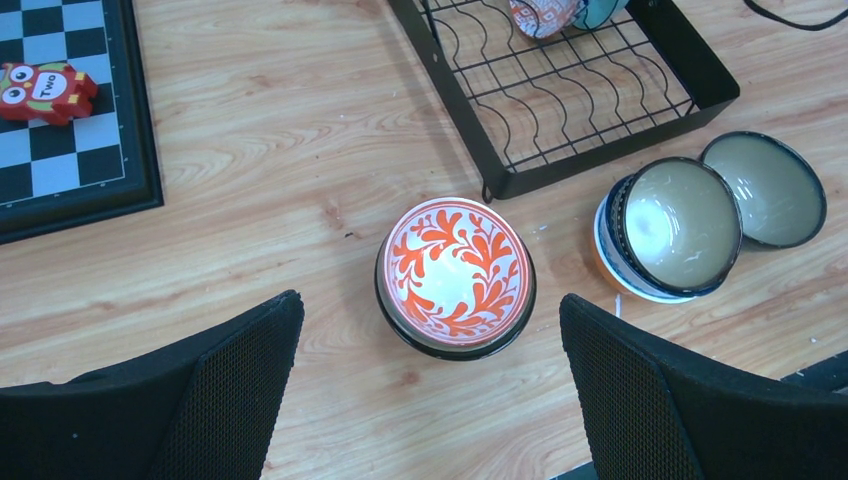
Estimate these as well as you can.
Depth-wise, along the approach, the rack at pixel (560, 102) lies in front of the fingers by 34.4 cm.
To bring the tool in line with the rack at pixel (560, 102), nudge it right.
